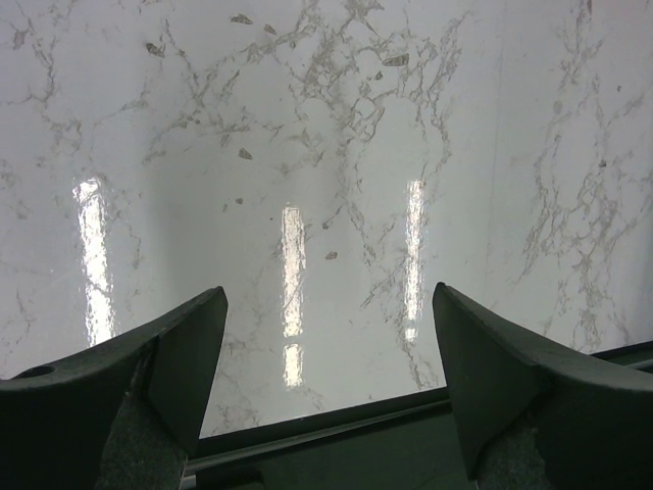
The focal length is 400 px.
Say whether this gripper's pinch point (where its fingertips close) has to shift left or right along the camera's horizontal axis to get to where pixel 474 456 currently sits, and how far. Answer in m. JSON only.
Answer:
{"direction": "right", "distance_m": 0.040}

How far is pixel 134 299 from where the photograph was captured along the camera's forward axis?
0.274m

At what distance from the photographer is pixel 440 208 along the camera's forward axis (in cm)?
36.4

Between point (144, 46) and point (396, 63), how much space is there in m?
0.188

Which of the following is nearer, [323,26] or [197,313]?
[197,313]

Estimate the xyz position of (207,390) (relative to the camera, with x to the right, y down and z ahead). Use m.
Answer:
(-0.039, 0.045, 0.124)

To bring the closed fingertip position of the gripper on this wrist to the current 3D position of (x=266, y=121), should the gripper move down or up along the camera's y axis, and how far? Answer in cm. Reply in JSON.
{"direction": "up", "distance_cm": 11.0}

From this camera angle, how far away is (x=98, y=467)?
70mm

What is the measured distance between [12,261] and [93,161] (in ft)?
0.256

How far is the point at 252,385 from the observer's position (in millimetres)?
318

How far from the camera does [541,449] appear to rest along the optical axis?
0.073 meters

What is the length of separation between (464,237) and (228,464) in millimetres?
286

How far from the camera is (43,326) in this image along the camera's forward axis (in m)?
0.255

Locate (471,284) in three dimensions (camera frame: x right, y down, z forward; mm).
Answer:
(137, 37, 392)

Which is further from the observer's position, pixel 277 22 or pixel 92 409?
pixel 277 22

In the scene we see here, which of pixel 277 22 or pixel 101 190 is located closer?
pixel 101 190

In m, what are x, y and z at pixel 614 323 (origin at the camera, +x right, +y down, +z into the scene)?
(0.354, 0.096, 0.496)

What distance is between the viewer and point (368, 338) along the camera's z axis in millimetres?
354

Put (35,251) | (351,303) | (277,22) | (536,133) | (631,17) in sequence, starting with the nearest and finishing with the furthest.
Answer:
(35,251) → (277,22) → (351,303) → (536,133) → (631,17)

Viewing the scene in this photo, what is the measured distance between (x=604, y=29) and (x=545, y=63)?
9.3cm

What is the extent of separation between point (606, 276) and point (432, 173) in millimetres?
287

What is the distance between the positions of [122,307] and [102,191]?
0.079m

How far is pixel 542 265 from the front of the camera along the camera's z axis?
42.8 cm

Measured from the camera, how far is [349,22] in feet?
1.002

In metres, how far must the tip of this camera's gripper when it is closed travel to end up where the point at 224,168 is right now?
0.172

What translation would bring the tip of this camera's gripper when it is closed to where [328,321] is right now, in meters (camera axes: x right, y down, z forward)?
(-0.002, 0.044, 0.187)

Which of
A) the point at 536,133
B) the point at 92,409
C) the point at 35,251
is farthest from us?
the point at 536,133
